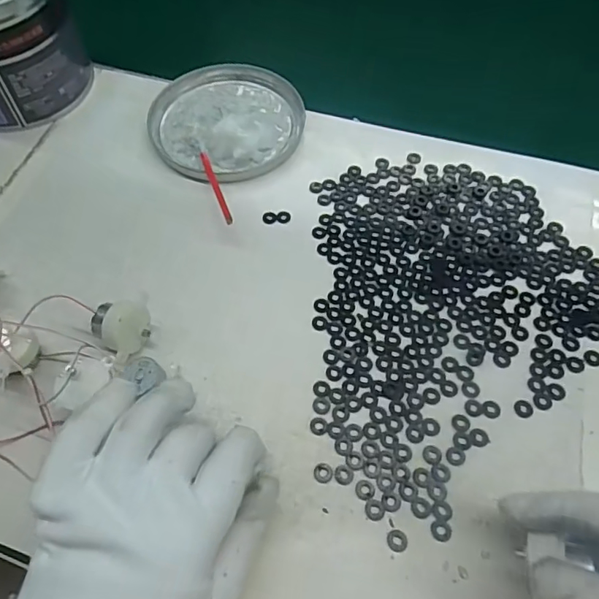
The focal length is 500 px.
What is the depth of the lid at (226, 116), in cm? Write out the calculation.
Opposite edges: (146, 120), (306, 120)
Actual span ~ 13.6 cm
Apparent span = 306 - 146 = 160 px
Depth = focal length * actual span / apparent span = 500 * 13.6 / 160 = 42.5 cm
